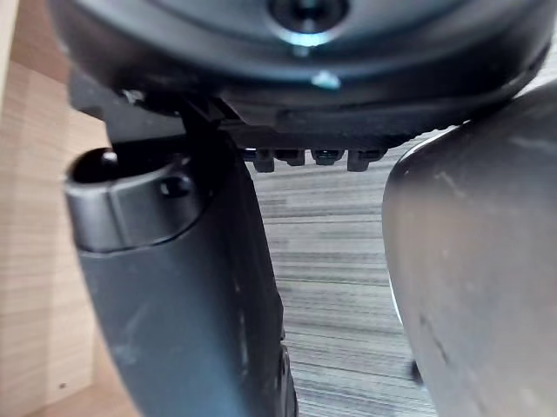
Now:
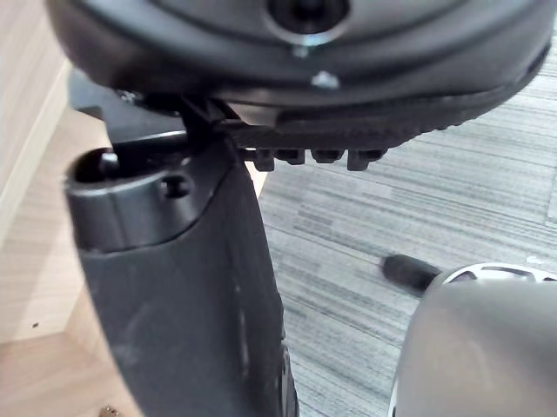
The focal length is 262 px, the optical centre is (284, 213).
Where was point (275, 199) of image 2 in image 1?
hidden
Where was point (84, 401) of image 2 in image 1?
out of view
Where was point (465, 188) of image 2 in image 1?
hidden
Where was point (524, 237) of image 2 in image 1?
hidden
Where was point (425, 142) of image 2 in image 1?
hidden
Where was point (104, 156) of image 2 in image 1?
on the gripper
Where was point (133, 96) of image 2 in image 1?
on the gripper
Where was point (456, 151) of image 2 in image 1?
hidden
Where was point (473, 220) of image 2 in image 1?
hidden
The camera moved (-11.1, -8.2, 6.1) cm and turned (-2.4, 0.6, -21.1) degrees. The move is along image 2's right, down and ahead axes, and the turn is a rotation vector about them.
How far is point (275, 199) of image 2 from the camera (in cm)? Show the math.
Match in image 1: hidden, so can't triangulate
Depth by eye ≈ 68.0 cm
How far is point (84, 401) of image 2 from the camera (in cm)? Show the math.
Match in image 1: out of view, so can't triangulate
Depth by eye ≈ 49.4 cm
